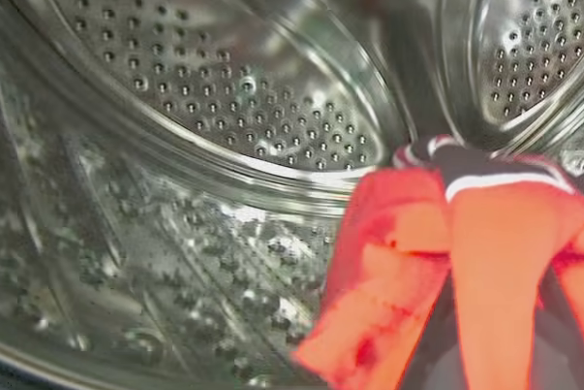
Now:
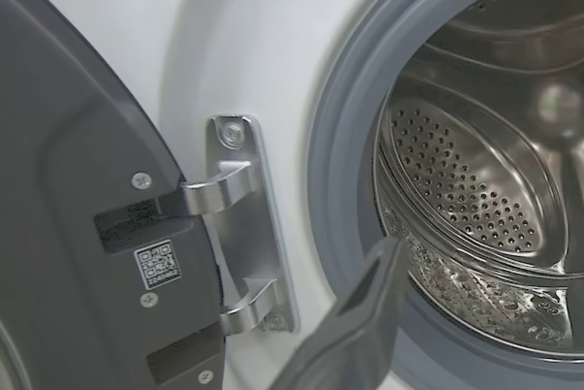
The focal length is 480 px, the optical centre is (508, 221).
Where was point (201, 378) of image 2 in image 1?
out of view
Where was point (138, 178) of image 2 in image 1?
out of view
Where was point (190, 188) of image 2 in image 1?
out of view
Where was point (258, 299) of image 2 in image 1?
out of view
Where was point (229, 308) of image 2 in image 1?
out of view
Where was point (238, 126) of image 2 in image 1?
out of view
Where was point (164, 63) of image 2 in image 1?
out of view
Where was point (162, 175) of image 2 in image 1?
out of view
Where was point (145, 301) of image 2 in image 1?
out of view
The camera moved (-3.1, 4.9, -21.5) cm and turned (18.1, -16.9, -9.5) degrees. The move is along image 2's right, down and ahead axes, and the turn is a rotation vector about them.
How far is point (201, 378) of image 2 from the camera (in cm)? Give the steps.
Same point in image 1: out of view, so can't triangulate
Depth by eye ≈ 26.2 cm
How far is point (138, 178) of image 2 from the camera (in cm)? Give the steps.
Same point in image 1: out of view, so can't triangulate
Depth by eye ≈ 21.3 cm
